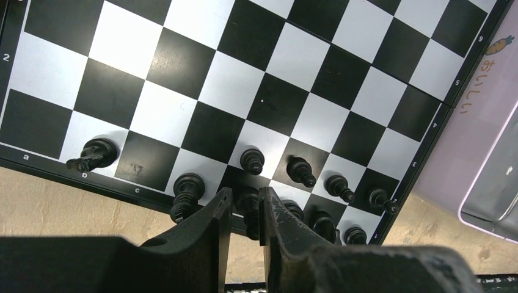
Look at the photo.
true width of the pawn at (299, 170) (meters) ... 0.015
line length the board at (321, 82) to the pawn at (299, 170) (meters) ... 0.059
